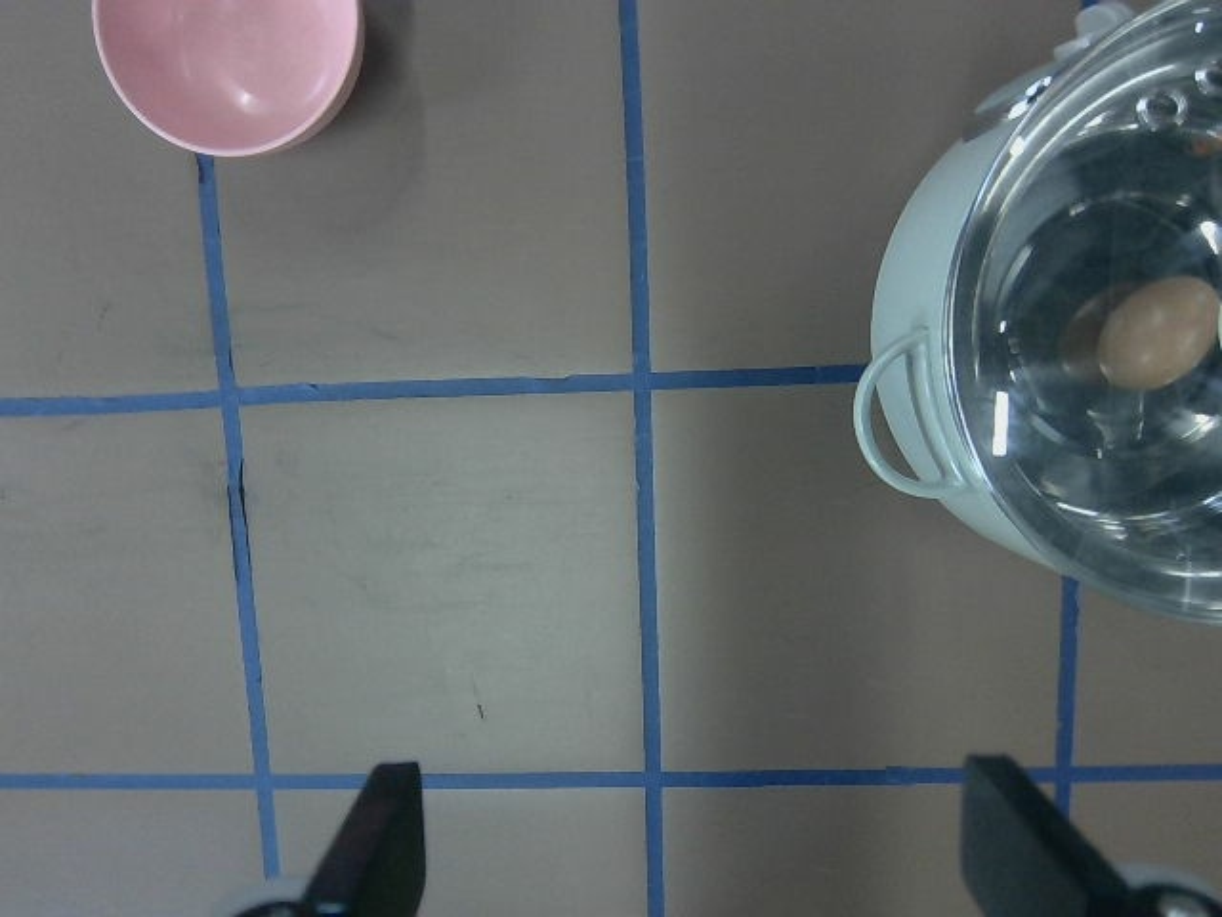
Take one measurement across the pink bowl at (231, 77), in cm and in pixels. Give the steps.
Physical span ≈ 12.6 cm
Opposite edges: (109, 78), (356, 78)
Span in the image = 356 - 109 = 247 px
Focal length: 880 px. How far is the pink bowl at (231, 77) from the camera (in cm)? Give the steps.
Distance = focal length * physical span / span in the image = 880 * 12.6 / 247 = 44.9 cm
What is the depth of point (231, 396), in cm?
51.9
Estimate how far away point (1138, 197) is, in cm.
42.0
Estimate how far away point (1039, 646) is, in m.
0.510
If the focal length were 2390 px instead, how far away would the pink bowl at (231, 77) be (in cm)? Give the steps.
Distance = focal length * physical span / span in the image = 2390 * 12.6 / 247 = 121.9 cm
